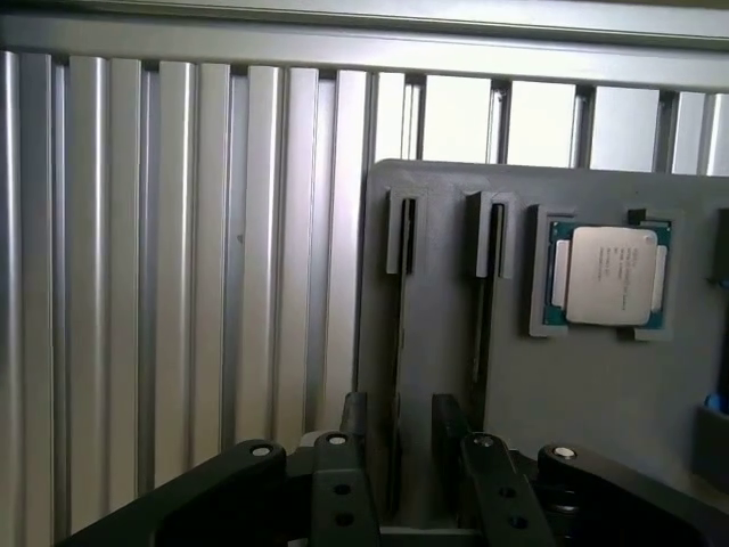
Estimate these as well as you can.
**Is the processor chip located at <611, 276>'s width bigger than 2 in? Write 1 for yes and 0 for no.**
0

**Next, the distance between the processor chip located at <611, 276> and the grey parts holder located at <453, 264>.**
~2.6 in

